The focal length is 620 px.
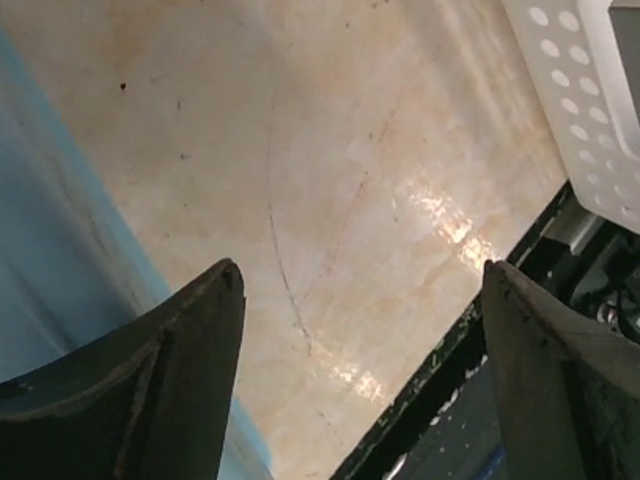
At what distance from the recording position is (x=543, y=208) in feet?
0.972

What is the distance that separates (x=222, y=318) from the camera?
0.133m

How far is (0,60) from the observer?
16.8 cm

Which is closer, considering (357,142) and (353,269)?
(357,142)

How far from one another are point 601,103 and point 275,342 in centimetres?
15.7

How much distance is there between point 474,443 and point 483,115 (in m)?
0.178

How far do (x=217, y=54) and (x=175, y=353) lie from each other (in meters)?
0.122

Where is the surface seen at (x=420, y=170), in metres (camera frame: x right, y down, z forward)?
(0.042, -0.029, 0.251)

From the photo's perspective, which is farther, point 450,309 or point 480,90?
point 450,309

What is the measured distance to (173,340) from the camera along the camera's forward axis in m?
0.101

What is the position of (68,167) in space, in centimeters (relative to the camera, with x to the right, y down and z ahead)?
(-7.5, -2.2, 18.6)

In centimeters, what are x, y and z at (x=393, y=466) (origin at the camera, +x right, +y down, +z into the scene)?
(3.7, 11.2, 31.0)

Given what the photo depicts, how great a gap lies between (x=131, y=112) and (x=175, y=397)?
0.376 feet

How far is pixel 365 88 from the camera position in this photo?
225 millimetres

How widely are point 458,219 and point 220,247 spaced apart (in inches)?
4.30

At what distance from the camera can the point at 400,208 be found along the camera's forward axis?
0.832 ft

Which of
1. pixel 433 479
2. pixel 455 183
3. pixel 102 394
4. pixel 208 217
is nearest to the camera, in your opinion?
pixel 102 394

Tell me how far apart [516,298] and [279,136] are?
122 millimetres

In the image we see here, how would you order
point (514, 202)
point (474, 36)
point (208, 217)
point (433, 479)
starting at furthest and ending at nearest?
point (433, 479) > point (514, 202) > point (474, 36) > point (208, 217)

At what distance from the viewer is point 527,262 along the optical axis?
1.014 feet

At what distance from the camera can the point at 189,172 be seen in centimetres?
20.6

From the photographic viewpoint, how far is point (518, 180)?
280mm

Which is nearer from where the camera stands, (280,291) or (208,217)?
(208,217)
